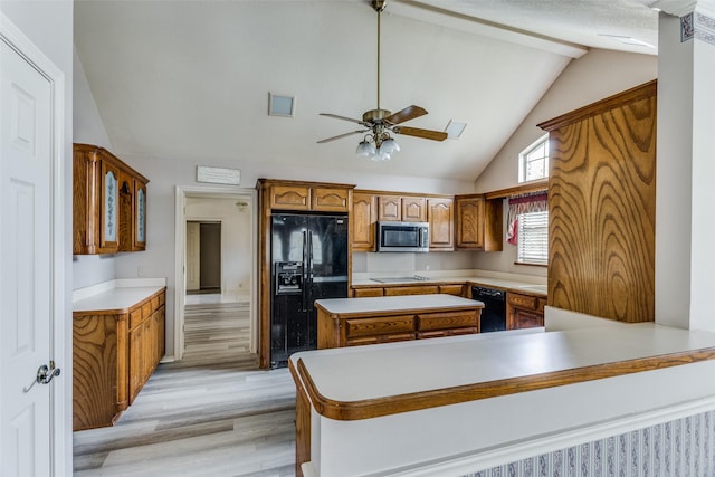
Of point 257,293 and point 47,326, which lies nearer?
point 47,326

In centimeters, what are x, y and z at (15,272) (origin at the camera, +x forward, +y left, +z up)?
(124, 124, -12)

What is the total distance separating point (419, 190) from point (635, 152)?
3.78 meters

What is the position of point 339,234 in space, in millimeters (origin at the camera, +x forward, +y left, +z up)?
(4312, 232, 56)

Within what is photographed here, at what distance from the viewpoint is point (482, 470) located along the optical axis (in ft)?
3.35

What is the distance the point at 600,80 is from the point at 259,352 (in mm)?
4937

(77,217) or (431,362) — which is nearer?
(431,362)

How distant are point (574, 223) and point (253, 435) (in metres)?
2.64

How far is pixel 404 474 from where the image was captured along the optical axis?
95 cm

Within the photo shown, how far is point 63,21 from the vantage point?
1545 mm

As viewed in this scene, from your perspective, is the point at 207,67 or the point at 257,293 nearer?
the point at 207,67

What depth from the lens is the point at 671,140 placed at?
152 cm

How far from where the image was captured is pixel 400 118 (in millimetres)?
2500

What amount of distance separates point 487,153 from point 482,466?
4.94 meters

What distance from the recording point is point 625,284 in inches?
68.6

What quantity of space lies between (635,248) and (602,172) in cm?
42

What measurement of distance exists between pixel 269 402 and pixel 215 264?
783cm

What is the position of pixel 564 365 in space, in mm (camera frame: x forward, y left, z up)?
(1091, -659, -405)

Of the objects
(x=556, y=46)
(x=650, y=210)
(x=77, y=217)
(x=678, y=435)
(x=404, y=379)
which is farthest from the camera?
(x=556, y=46)

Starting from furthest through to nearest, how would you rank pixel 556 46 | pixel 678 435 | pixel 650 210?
pixel 556 46 > pixel 650 210 > pixel 678 435

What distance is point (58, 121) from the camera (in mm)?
1481

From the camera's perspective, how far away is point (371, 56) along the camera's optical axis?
358 centimetres

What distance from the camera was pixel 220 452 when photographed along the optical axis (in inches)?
93.0
